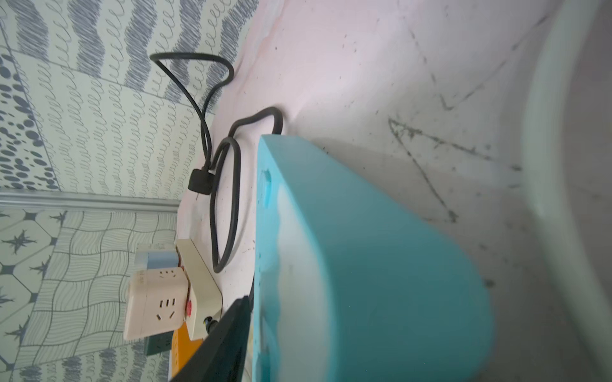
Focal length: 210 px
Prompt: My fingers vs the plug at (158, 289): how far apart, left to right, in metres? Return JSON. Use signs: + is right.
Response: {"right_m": -0.171}

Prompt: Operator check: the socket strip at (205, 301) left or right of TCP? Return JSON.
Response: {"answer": "left"}

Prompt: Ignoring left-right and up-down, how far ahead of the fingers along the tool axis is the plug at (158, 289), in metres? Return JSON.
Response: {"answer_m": 0.111}

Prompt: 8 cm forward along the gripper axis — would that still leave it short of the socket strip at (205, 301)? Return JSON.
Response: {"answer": true}

